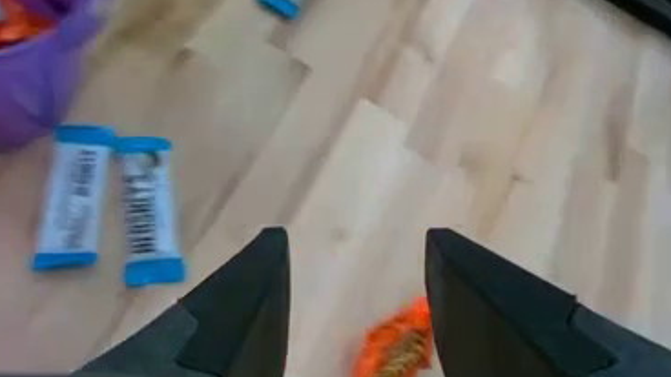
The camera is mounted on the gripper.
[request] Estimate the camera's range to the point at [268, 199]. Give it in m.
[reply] Close to 0.39 meters.
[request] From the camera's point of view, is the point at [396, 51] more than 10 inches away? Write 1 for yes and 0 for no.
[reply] 1
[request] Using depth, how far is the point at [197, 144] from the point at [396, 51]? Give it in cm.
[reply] roughly 19 centimeters
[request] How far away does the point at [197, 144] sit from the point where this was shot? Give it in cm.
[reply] Its depth is about 39 centimeters.
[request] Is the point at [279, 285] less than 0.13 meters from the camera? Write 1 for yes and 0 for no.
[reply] 1
